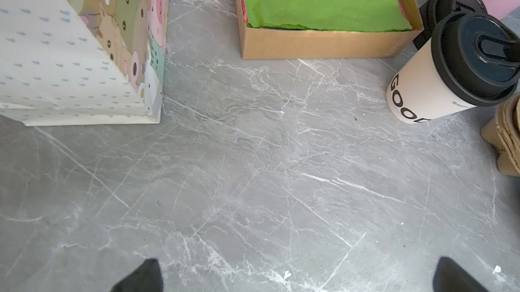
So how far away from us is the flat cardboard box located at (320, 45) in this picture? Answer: approx. 31.4 cm
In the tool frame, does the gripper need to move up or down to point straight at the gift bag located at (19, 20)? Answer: up
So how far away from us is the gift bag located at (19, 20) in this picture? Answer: approx. 12.6 cm
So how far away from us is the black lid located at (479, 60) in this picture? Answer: approx. 24.2 cm
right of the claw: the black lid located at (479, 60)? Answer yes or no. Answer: yes
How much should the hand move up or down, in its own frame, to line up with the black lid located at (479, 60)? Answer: up 1.8 cm
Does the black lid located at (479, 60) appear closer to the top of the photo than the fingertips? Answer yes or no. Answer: yes
